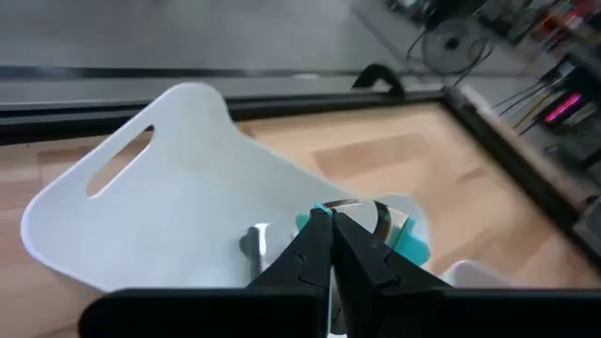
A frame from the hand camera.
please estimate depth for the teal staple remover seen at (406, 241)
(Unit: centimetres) The camera is 12.6 cm from the teal staple remover seen at (406, 241).
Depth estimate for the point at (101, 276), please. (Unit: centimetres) 16.9 cm.
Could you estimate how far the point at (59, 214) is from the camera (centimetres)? Somewhere near 14.0 cm.
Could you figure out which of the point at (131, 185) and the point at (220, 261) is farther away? the point at (220, 261)
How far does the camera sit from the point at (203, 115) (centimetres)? The point at (203, 115) sits about 21.9 cm away.
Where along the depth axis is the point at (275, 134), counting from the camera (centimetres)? Approximately 33.4 cm.
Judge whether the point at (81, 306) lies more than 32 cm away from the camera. no
